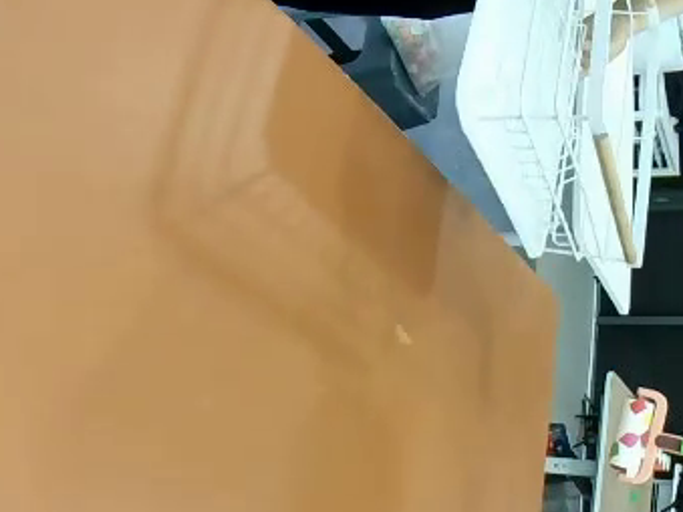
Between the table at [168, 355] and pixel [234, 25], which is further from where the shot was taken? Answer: Pixel [234, 25].
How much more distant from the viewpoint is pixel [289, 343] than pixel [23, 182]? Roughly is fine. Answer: ~21 centimeters.
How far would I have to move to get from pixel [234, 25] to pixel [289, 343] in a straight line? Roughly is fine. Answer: ~27 centimeters.
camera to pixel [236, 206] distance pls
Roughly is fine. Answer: ~56 centimeters.
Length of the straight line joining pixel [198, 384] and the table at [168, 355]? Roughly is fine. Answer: ~4 centimeters.
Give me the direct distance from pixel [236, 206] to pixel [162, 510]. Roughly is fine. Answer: ~23 centimeters.
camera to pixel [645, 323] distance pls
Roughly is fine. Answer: ~396 centimeters.
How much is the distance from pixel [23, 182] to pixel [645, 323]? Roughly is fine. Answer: ~407 centimeters.
